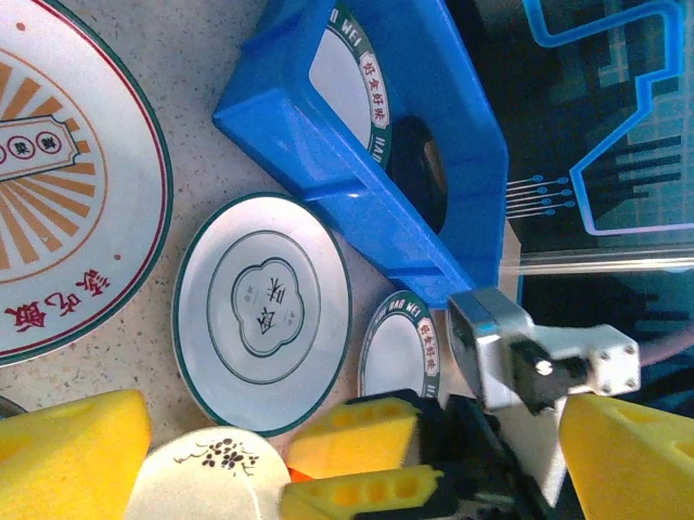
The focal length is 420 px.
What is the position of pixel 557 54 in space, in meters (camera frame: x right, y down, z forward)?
(0.281, -0.273, 0.557)

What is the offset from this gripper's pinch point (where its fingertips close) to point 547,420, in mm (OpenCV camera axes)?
(75, 27, 67)

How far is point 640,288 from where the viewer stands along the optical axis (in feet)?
2.819

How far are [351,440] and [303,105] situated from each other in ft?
0.593

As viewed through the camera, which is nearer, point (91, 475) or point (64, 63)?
point (91, 475)

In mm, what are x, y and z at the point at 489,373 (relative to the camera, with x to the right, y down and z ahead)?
(54, 43, 160)

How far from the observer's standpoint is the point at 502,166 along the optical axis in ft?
1.822

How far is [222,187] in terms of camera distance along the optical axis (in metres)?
0.305

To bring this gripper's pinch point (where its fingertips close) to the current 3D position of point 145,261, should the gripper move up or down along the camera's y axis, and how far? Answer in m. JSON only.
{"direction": "up", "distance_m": 0.033}

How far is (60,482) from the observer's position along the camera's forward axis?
6.8cm

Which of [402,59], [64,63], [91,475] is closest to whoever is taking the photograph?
[91,475]

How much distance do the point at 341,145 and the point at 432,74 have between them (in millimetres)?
271

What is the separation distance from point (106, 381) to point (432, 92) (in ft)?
1.455

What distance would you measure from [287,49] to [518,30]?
420mm

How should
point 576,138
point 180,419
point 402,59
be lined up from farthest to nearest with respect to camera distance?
point 576,138 > point 402,59 > point 180,419

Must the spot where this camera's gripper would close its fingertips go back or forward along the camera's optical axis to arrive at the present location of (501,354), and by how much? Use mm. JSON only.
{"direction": "forward", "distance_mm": 65}

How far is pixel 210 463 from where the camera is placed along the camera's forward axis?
0.280 meters

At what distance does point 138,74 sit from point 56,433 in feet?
0.819

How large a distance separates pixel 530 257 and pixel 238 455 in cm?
87.2

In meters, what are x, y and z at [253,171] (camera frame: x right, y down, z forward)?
(-0.073, -0.069, 0.330)

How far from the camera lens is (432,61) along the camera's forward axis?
1.509ft

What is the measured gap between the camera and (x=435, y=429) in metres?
0.201

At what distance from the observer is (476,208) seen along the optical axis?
21.53 inches

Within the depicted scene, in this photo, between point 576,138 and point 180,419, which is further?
point 576,138

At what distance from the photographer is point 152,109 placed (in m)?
0.244

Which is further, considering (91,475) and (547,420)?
(547,420)

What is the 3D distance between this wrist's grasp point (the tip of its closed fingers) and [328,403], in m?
0.308
